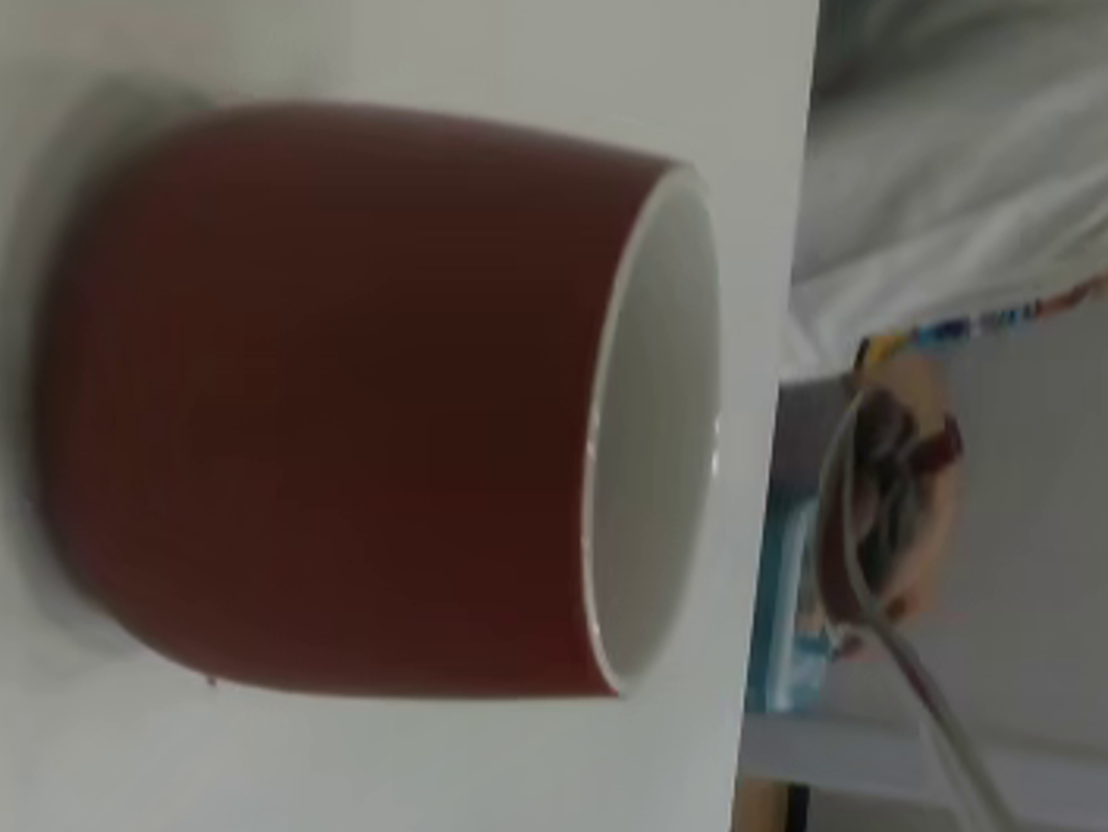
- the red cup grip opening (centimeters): 11.1
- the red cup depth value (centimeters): 25.6
